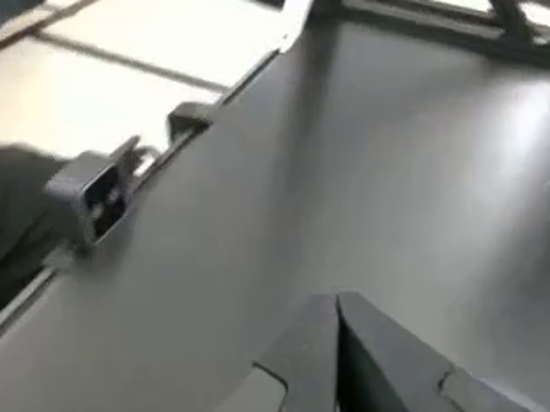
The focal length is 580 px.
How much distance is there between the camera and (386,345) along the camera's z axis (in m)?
0.080

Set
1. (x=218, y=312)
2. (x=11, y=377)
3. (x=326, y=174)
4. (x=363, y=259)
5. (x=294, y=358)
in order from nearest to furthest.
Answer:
(x=294, y=358), (x=11, y=377), (x=218, y=312), (x=363, y=259), (x=326, y=174)

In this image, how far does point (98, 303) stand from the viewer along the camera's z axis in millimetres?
341

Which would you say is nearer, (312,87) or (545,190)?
(545,190)

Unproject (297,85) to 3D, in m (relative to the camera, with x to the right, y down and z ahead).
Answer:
(0.022, -0.114, 0.547)

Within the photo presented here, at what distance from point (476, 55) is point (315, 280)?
1.251 feet

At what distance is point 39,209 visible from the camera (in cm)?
78.0

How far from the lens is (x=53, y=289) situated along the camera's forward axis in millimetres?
346

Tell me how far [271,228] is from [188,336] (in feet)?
0.339

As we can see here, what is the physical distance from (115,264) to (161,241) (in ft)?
0.111

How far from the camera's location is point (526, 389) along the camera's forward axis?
1.021ft

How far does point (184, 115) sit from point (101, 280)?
18.8 cm

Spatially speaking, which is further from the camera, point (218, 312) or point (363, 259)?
point (363, 259)

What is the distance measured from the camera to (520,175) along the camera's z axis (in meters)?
0.460

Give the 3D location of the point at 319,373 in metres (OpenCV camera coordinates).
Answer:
(0.005, 0.021, 0.071)

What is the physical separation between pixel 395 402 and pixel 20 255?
767 mm

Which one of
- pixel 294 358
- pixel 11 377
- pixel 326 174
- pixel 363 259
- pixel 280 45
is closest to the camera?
pixel 294 358

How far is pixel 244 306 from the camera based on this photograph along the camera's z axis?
1.129 feet

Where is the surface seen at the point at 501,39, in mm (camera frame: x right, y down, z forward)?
(245, -180, 622)

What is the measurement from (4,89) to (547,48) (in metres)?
2.033

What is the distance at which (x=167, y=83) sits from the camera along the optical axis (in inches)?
87.64

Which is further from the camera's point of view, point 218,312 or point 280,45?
point 280,45

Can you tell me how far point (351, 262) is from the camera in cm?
37.7
